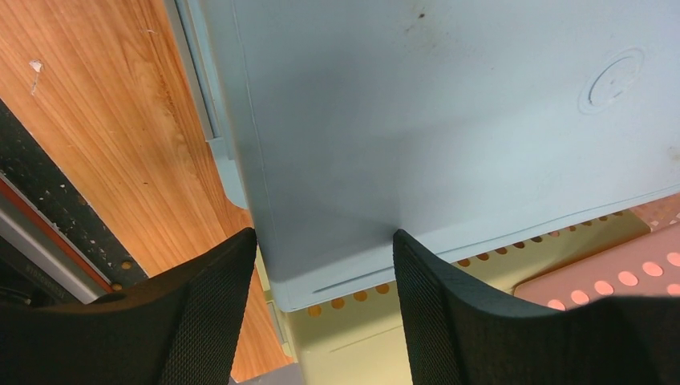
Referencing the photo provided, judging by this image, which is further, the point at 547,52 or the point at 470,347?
the point at 547,52

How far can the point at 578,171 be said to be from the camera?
0.16 m

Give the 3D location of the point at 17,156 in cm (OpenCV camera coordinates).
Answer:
(-16.1, -1.7, 17.2)

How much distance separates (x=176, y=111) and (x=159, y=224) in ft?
0.26

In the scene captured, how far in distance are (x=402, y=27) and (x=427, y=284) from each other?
6.7cm

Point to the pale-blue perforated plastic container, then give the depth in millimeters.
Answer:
(442, 120), 113 millimeters

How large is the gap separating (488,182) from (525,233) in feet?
0.19

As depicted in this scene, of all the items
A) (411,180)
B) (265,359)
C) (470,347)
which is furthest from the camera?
(265,359)

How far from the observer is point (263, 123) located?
9.3cm

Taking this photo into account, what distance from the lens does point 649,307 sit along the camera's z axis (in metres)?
0.03

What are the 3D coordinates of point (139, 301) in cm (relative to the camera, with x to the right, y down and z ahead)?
(-4.0, 2.3, 6.9)

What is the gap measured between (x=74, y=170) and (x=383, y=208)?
0.15 meters

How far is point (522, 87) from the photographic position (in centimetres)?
11.5

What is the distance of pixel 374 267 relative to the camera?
0.15 m

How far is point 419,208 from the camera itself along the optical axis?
138mm

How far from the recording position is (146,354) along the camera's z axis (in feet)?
0.21

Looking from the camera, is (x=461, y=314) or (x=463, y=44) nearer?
(x=461, y=314)

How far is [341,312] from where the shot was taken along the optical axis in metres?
0.21
